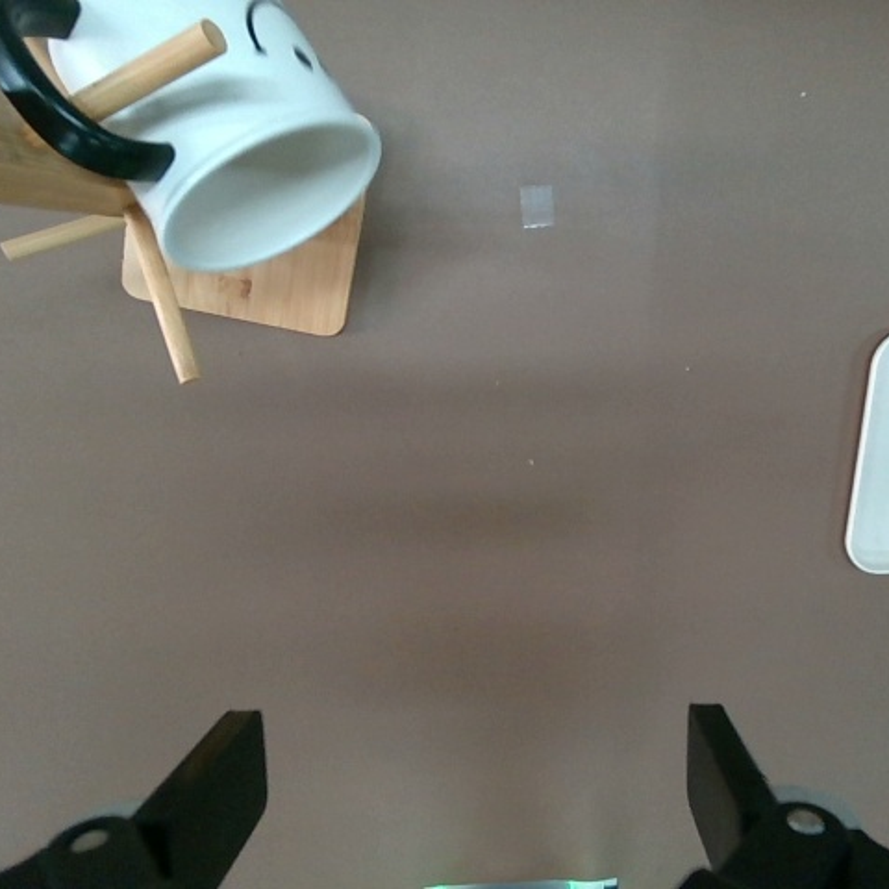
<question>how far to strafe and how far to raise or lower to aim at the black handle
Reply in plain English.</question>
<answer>12.0 centimeters left and 15.0 centimeters up should do it.</answer>
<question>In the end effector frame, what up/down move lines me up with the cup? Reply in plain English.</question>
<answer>Jog 15.9 centimeters up.</answer>
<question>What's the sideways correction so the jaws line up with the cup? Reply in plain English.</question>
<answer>Estimate: 8.1 centimeters left.</answer>
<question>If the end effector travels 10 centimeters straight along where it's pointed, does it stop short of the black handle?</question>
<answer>No.</answer>
